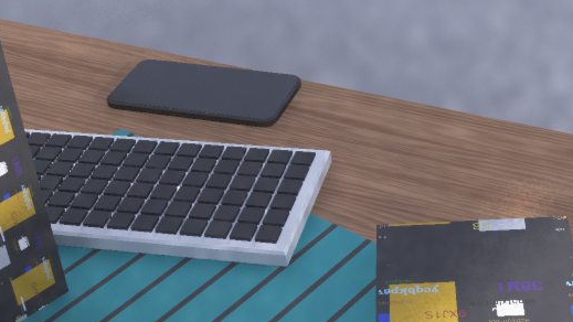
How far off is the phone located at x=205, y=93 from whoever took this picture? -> Approximately 102.6 cm.
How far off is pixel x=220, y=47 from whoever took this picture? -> Approximately 136.2 cm.
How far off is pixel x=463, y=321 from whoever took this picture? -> Approximately 73.8 cm.
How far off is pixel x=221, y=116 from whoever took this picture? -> Approximately 99.4 cm.
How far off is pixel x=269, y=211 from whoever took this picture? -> Approximately 85.9 cm.
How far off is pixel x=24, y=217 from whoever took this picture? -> Approximately 78.4 cm.
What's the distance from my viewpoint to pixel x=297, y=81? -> Approximately 102.7 cm.
